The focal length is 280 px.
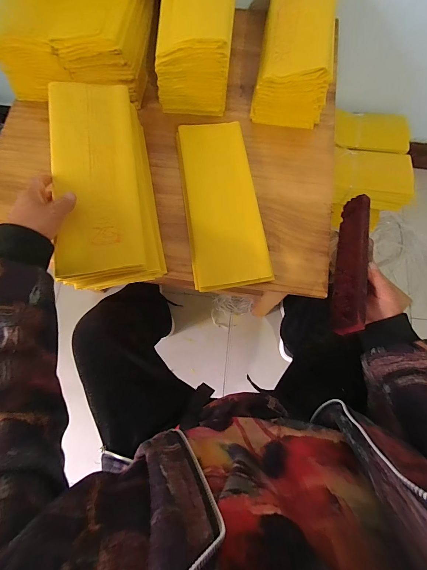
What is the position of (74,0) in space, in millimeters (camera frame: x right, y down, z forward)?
(-271, -554, 545)

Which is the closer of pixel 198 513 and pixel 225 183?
pixel 198 513

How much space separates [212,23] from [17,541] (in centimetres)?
63.3

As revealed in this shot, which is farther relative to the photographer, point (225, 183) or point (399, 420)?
point (225, 183)

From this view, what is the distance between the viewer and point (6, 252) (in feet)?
0.972

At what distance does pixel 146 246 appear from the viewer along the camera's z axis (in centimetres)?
41.1

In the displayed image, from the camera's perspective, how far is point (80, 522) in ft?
0.641

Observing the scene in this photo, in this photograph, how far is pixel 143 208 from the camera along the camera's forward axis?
43.2cm

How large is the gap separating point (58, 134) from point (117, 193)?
133mm

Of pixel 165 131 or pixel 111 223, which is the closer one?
pixel 111 223

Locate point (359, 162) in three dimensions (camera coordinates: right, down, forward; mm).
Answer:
(387, -325, 742)

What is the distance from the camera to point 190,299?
2.994 ft

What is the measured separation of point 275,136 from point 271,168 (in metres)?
0.078

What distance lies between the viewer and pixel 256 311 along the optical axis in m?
0.887

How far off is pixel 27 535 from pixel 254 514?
14.5 centimetres

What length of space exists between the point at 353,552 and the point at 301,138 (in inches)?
23.75

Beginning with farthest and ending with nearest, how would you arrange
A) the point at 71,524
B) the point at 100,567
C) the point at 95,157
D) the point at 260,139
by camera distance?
the point at 260,139
the point at 95,157
the point at 71,524
the point at 100,567

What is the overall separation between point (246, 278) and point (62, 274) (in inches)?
10.74

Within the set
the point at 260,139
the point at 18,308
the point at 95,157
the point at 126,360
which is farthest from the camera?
the point at 260,139

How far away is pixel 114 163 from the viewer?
424mm

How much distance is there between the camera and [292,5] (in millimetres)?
517

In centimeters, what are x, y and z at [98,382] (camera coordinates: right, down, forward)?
(-19.4, 16.4, 47.0)

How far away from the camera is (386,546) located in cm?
18.0
